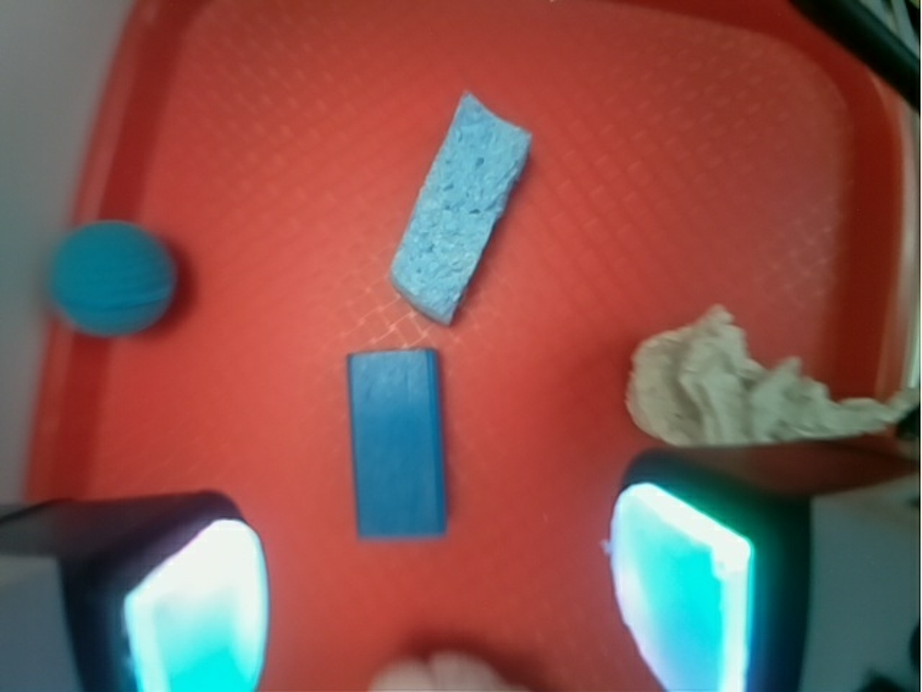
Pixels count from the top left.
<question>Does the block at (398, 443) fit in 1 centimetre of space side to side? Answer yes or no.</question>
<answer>No.</answer>
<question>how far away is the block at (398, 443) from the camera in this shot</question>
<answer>16 centimetres.</answer>
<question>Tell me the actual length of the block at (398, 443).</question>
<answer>6 centimetres.</answer>
